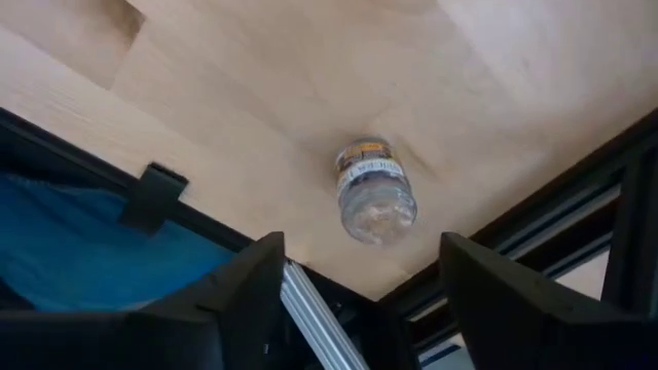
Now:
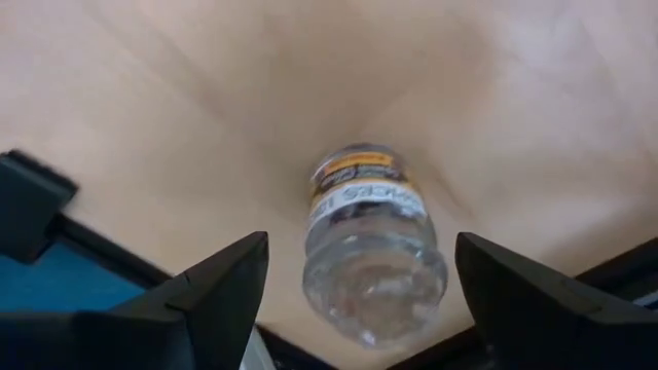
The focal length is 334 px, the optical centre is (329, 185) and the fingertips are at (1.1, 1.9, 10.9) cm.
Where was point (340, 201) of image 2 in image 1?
[356, 173]
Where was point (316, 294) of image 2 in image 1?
[349, 224]
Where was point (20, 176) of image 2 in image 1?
[157, 177]
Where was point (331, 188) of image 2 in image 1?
[349, 166]
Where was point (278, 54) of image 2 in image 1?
[313, 94]
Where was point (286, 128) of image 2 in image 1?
[318, 134]
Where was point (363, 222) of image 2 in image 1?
[369, 182]
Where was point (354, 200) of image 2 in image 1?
[363, 171]
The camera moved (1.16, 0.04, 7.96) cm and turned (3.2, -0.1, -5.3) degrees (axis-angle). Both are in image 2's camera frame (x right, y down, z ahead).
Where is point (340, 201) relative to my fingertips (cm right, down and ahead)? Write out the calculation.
Same point in image 1: (356, 173)
Lens distortion: small
Corrected for the turn = (356, 173) rotated by (-3.2, 0.1, 5.3) degrees = (357, 194)
Parallax in x = 357 − 340 = 17 px
Pixels from centre = 357 − 329 = 28 px
Depth = (focal length × move right − pixels from centre × move ahead) ÷ parallax = (334 × 1.16 − 28 × 7.96) ÷ 17 = (387.44 − 222.88) ÷ 17 = 164.56 ÷ 17 = 9.7 cm
Right of the camera = (x − centre x) × depth ÷ focal length = (340 − 329) × 9.7 ÷ 334 = 0.3 cm
Down from the camera = (y − centre y) × depth ÷ focal length = (201 − 185) × 9.7 ÷ 334 = 0.5 cm
From the fingertips = (right, down, depth) − fingertips = (0.3, 0.5, 9.7) − (1.1, 1.9, 10.9) = (-0.8, -1.4, -1.2) cm
Between the fingers? maybe
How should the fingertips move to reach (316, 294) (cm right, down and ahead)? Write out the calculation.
Same point in image 1: (349, 224)
Lens distortion: small
Corrected for the turn = (349, 224) rotated by (-3.2, 0.1, 5.3) degrees = (345, 245)
Parallax in y = 245 − 294 = -49 px
Pixels from centre = 245 − 185 = 60 px
Depth = (focal length × move down − pixels from centre × move ahead) ÷ parallax = (334 × 0.04 − 60 × 7.96) ÷ (-49) = (13.36 − 477.6) ÷ (-49) = -464.24 ÷ (-49) = 9.5 cm
Right of the camera = (x − centre x) × depth ÷ focal length = (316 − 329) × 9.5 ÷ 334 = -0.4 cm
Down from the camera = (y − centre y) × depth ÷ focal length = (294 − 185) × 9.5 ÷ 334 = 3.1 cm
From the fingertips = (right, down, depth) − fingertips = (-0.4, 3.1, 9.5) − (1.1, 1.9, 10.9) = (-1.5, 1.2, -1.4) cm
Between the fingers? yes
